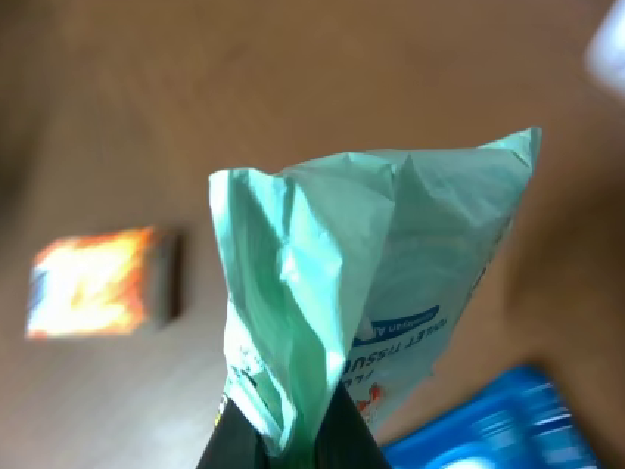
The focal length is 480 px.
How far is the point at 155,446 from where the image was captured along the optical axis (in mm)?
261

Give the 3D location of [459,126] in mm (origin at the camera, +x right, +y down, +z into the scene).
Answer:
(77, -57, 260)

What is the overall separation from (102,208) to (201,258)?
0.08m

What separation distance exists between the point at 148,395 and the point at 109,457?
0.04 metres

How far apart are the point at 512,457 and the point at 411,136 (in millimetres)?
161

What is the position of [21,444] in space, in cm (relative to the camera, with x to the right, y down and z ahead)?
(-18.1, 13.1, 28.2)

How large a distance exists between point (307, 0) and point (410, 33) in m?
0.07

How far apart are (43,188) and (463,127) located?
0.907ft

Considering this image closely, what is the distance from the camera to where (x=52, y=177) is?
322 mm

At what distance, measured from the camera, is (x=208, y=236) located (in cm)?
28.2

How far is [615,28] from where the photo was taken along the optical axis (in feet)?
0.82

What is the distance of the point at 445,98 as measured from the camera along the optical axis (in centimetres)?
26.5

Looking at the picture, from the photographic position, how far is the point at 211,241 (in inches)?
11.05

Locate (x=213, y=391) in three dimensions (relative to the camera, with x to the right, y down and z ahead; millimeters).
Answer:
(-55, 87, 260)

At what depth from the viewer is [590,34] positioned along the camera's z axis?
0.830 ft

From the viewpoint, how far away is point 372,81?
0.912ft

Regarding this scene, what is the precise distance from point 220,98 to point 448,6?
14.4cm

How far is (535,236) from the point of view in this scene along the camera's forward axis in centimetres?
23.8

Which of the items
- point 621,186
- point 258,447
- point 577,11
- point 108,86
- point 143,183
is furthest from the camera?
point 108,86

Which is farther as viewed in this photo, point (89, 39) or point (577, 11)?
point (89, 39)

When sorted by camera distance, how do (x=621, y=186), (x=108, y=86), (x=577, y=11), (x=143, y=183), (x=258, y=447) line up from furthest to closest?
(x=108, y=86) > (x=143, y=183) > (x=577, y=11) > (x=621, y=186) > (x=258, y=447)

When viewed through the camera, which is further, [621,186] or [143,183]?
[143,183]
